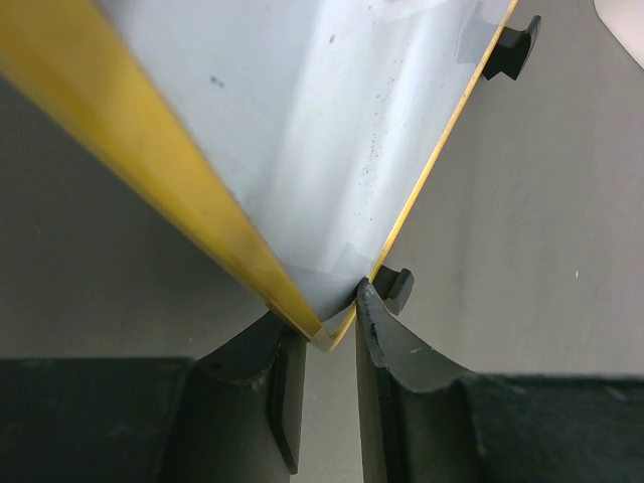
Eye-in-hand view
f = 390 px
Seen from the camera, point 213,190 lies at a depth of 66 mm.
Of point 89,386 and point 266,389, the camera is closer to point 89,386.
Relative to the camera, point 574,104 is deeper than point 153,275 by 164 mm.
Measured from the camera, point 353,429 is 187 mm away.
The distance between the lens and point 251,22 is 63 mm.
